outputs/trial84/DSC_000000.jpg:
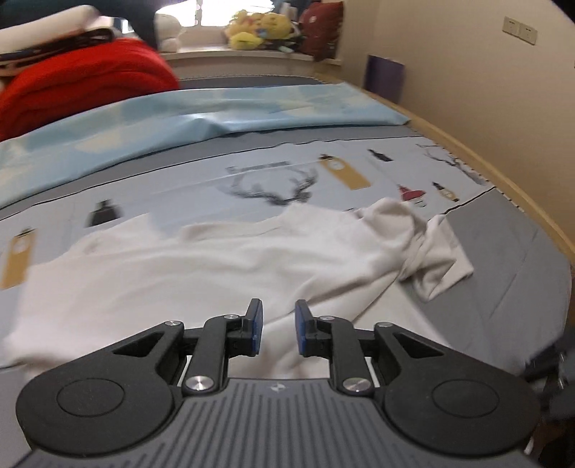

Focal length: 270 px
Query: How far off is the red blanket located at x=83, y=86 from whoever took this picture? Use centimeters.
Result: approx. 44.4cm
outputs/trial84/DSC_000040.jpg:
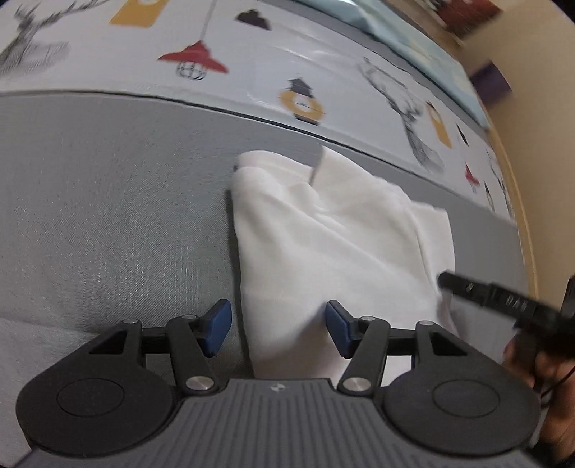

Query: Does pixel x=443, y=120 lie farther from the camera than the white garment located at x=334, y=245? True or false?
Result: true
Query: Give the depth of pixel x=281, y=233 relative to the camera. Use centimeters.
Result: approx. 17.7cm
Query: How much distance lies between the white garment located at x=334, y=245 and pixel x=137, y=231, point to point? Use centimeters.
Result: approx. 14.9cm
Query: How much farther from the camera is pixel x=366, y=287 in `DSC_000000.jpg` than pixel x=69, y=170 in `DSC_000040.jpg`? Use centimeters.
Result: 12.2cm
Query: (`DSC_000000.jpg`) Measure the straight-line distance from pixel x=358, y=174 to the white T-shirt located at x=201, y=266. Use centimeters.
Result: approx. 37.1cm
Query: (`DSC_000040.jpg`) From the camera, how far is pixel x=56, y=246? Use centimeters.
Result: approx. 14.5cm
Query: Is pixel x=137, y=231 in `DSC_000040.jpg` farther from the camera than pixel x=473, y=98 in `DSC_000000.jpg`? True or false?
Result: false
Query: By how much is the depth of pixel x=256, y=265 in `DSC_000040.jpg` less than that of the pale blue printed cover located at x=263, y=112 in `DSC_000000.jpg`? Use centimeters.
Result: 52.4cm
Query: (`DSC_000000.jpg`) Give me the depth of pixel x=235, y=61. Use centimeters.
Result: approx. 106.4cm
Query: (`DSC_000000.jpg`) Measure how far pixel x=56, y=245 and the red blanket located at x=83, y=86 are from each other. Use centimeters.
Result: approx. 45.0cm
